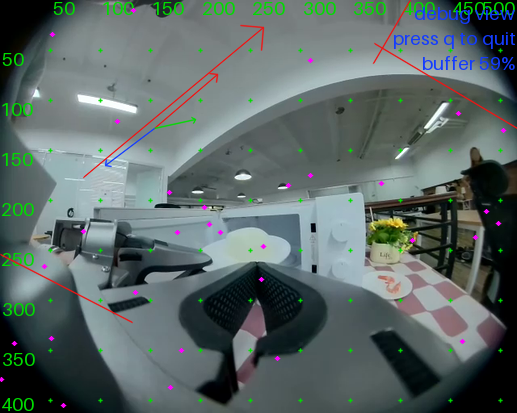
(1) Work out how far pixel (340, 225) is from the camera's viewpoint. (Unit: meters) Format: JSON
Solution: {"result_m": 0.20}
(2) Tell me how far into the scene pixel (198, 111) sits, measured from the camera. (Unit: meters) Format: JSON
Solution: {"result_m": 2.19}
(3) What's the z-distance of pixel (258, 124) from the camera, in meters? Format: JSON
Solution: {"result_m": 1.42}
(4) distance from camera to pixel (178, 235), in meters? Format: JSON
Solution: {"result_m": 0.29}
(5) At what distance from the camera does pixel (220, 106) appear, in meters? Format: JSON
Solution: {"result_m": 1.71}
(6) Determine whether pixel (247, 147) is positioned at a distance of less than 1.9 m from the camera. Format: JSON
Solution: {"result": false}
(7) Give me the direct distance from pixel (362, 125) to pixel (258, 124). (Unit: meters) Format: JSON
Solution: {"result_m": 3.72}
